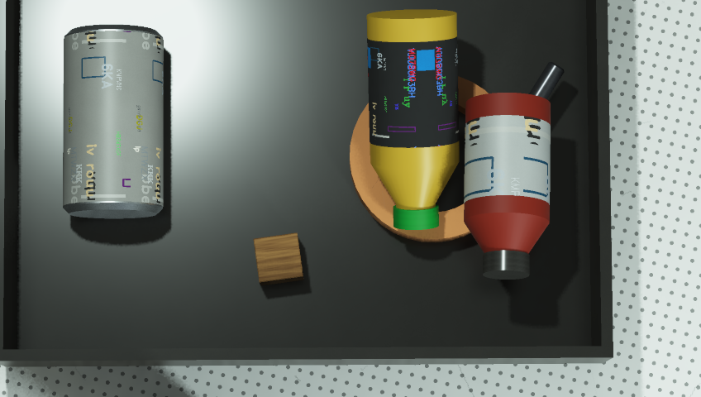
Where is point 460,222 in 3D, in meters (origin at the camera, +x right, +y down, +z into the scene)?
(0.073, 0.016, 1.807)

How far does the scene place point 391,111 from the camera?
175.3 centimetres

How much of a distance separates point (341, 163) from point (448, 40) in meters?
0.133

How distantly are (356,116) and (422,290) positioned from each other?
12.6cm

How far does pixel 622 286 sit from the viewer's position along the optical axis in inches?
72.01

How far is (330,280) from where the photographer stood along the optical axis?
182.6 cm

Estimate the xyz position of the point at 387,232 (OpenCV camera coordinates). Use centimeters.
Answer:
(2.5, 2.3, 183.0)

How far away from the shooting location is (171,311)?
71.80 inches

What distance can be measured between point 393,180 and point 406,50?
0.088 m

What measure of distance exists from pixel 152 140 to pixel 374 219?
0.162m

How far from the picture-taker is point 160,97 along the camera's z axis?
1.798 meters

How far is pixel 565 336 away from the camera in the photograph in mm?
1822

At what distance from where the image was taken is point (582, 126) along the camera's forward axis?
1838 mm

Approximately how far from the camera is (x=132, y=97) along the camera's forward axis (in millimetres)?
1777
